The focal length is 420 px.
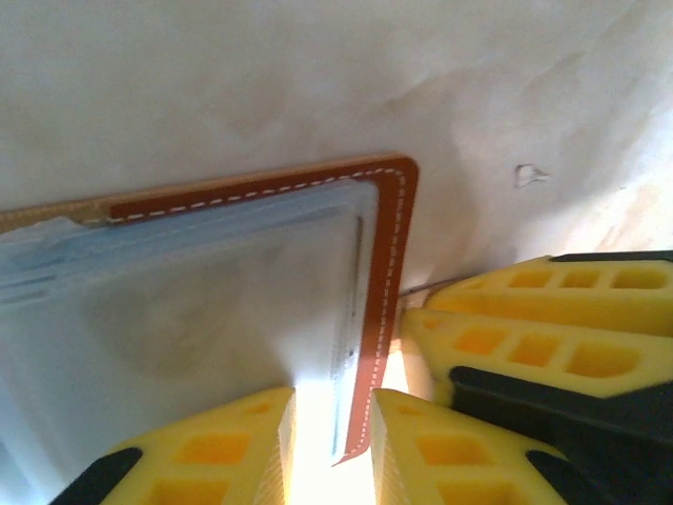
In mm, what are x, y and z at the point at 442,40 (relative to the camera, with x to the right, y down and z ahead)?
(21, -40, 76)

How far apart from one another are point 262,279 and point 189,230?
15 mm

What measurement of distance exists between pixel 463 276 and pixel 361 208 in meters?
0.06

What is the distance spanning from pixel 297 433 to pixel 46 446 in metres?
0.05

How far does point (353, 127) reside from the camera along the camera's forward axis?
0.252 ft

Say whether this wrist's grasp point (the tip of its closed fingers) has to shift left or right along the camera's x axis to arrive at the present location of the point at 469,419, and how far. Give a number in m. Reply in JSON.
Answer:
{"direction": "right", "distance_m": 0.024}

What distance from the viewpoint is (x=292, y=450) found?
9.5 cm

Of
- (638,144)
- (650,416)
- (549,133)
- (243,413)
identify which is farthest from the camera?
(638,144)

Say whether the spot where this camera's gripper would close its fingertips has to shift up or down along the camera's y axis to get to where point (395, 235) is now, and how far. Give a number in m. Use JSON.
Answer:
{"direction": "up", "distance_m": 0.039}

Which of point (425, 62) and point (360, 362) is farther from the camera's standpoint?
point (360, 362)

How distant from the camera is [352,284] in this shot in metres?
0.09

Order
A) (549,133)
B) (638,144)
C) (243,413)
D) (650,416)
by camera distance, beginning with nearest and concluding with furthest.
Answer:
1. (650,416)
2. (243,413)
3. (549,133)
4. (638,144)

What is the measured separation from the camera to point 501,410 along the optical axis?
0.229 ft

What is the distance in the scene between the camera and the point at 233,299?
71mm

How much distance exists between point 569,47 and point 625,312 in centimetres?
6.1

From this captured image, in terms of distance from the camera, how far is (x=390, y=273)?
0.10 m

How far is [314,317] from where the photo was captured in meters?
0.08

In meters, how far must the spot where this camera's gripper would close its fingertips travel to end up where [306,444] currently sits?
0.02

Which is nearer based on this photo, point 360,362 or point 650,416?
point 650,416

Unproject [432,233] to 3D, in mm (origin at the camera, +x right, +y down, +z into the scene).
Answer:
(26, -6, 105)

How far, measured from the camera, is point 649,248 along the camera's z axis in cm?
19.4

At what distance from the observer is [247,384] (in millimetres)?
83

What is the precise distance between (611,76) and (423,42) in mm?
68

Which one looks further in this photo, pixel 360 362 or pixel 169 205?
pixel 360 362

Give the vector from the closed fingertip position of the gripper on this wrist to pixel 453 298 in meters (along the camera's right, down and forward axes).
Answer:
(0.033, -0.023, 0.019)

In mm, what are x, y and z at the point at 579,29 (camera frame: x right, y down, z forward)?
(57, -52, 93)

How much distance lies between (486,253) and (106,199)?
0.10 metres
